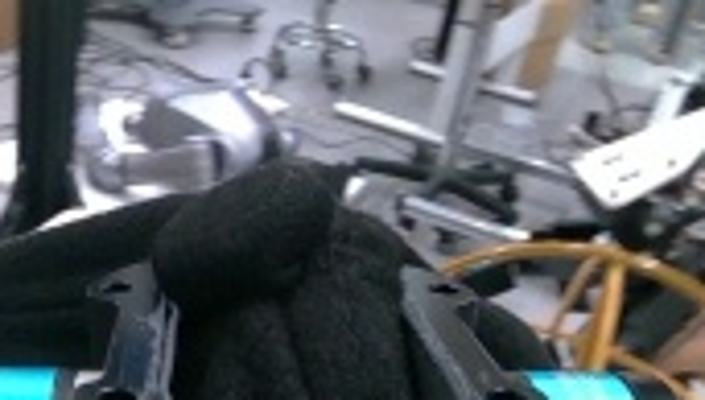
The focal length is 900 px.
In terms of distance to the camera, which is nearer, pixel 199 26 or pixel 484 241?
pixel 484 241

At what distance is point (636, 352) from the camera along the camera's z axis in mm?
487

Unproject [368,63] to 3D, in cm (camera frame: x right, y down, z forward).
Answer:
(4.9, -56.4, 391.7)

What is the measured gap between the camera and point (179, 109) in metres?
2.258

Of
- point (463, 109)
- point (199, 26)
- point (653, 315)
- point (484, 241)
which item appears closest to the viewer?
point (653, 315)

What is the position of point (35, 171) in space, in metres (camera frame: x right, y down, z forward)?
(-0.562, -0.055, 1.533)

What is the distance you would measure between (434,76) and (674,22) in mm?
1200

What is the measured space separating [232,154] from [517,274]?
169.7 centimetres

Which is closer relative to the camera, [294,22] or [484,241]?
[484,241]

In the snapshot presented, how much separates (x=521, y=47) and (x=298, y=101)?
0.954 m

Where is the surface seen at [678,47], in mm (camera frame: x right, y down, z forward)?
(983, -460, 3065)

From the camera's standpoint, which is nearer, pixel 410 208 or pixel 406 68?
pixel 410 208

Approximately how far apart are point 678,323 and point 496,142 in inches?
108.75

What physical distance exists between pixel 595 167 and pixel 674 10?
256.4 cm

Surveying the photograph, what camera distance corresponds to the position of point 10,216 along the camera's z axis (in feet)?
5.162

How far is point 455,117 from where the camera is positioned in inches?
116.30

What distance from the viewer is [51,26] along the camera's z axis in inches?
56.52

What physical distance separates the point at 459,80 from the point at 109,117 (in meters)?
1.104

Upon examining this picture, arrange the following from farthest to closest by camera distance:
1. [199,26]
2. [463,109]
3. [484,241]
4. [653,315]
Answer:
[199,26] → [463,109] → [484,241] → [653,315]

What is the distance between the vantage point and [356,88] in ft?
11.832

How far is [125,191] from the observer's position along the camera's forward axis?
2.226 m

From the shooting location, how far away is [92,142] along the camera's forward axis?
233.2 cm

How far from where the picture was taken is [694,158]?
505 millimetres
